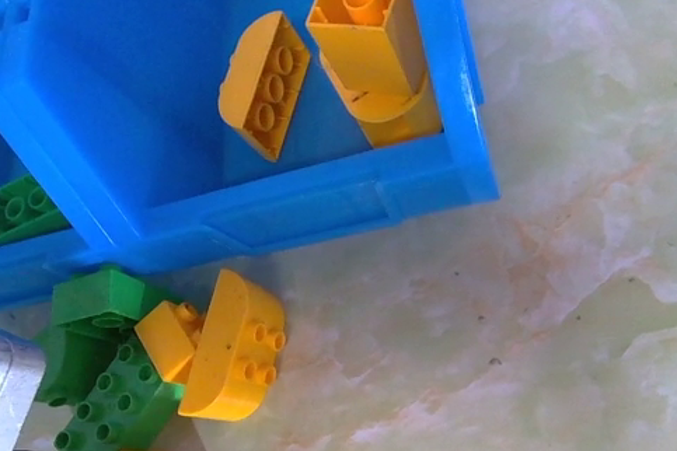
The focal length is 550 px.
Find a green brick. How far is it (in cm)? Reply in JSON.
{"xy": [129, 404], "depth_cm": 24.3}
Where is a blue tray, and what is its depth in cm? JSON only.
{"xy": [101, 67], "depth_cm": 21.2}
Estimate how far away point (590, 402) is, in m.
0.207
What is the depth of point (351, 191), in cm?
20.1
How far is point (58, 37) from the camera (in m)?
0.194
